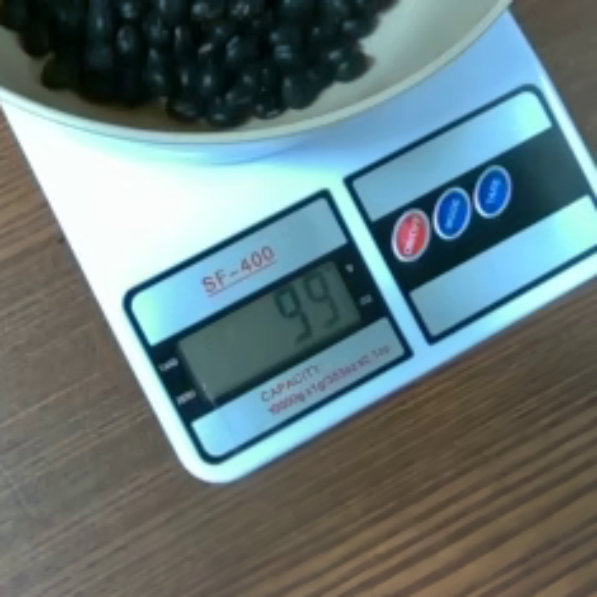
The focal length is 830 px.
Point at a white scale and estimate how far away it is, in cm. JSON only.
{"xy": [301, 273], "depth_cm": 24.3}
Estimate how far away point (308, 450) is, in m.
0.253
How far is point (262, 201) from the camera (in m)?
0.244
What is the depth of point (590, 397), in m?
0.262
